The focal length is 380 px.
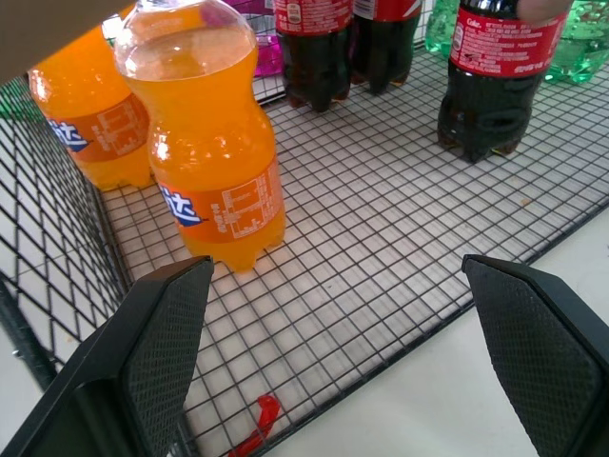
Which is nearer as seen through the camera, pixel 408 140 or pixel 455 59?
pixel 455 59

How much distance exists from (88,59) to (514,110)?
270 millimetres

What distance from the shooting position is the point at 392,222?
0.25 m

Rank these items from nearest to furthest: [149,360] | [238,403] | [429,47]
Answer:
[149,360], [238,403], [429,47]

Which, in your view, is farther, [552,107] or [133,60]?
[552,107]

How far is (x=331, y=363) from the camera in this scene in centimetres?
18.5

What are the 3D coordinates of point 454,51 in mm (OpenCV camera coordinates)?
(100, -118, 245)

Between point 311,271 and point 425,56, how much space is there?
30.8 cm

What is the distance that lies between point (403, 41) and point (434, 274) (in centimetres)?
21.4

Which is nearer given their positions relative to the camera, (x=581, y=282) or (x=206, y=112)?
(x=206, y=112)

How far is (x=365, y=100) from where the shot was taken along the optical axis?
0.35m

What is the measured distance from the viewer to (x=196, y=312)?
0.09 meters

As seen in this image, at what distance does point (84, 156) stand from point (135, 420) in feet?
0.80

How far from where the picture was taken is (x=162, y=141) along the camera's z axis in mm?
168

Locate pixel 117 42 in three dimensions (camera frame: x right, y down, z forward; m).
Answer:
(-0.074, -0.075, 0.148)

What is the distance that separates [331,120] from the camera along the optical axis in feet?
1.10

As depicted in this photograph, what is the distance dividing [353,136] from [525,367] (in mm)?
263

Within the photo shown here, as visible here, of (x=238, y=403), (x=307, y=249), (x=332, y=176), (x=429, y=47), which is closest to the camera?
(x=238, y=403)

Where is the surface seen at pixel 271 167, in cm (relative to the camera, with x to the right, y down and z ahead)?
(-1.6, -3.2, 19.2)

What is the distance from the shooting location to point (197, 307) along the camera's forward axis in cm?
9.3

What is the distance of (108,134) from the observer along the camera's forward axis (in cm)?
24.8

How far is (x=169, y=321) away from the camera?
75 mm

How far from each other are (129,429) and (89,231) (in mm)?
226
